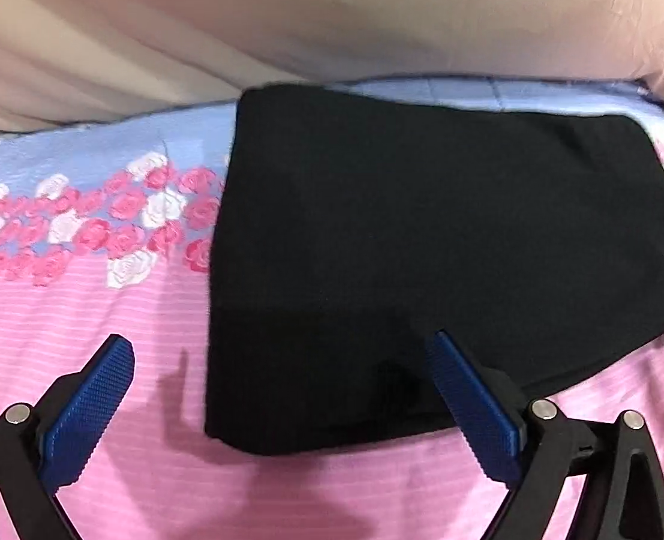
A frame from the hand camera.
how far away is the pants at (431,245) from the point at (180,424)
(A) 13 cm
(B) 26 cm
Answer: A
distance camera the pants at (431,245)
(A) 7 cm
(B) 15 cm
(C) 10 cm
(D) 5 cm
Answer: B
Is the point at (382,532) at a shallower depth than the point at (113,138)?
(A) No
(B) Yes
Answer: B
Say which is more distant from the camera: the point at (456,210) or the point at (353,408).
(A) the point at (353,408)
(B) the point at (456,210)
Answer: B
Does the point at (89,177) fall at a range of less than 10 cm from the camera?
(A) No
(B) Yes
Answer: A
